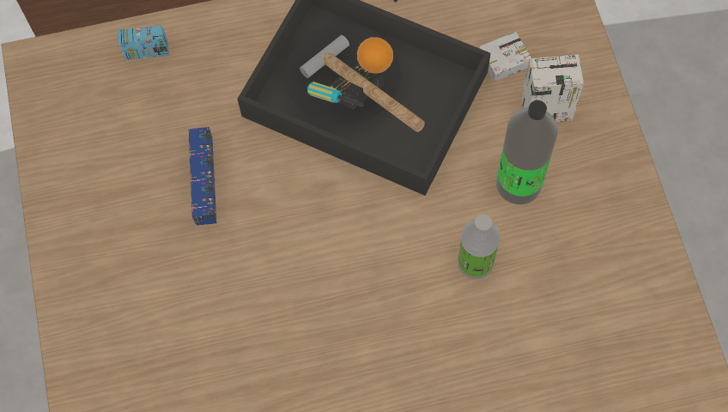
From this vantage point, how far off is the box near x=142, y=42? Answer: 7.7ft
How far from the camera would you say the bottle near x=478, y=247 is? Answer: 6.8ft
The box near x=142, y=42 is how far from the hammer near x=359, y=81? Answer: 1.4ft
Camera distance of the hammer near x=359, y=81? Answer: 7.6ft
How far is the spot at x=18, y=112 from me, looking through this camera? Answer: 7.8ft
